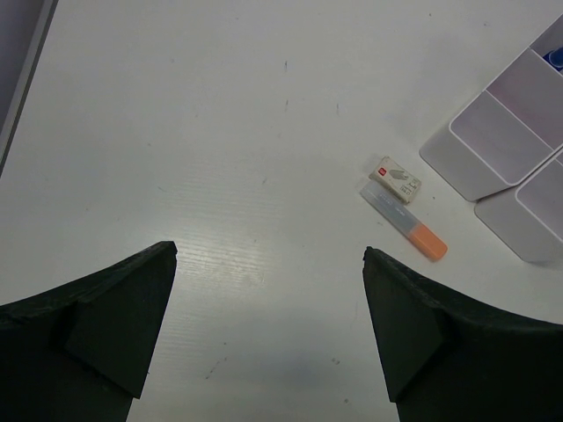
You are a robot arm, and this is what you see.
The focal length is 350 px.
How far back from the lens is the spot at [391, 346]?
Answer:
Roughly 110 mm.
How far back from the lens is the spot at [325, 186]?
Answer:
Roughly 406 mm.
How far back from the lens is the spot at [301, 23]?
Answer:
Roughly 455 mm.
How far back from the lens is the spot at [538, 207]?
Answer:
Roughly 393 mm.
